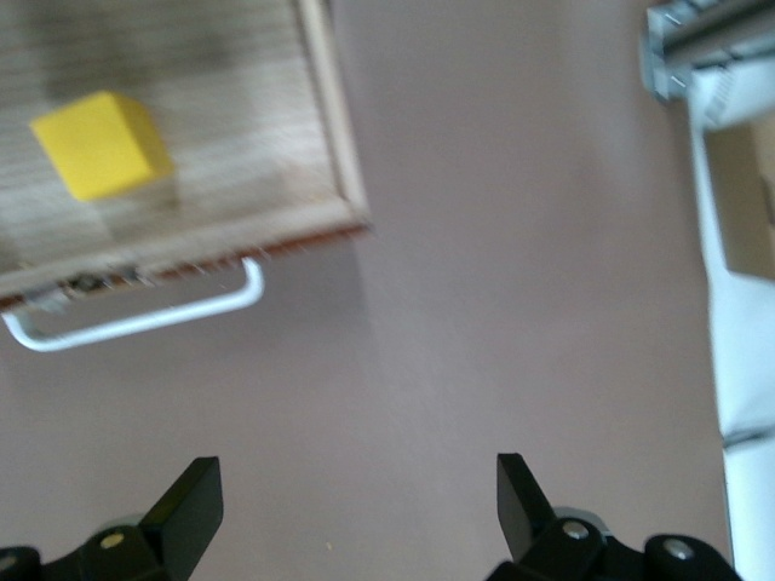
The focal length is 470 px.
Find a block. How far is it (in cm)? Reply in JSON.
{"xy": [99, 147], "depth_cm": 27.3}
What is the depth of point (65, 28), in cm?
29.6
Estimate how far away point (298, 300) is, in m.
0.47
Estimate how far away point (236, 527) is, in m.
0.51
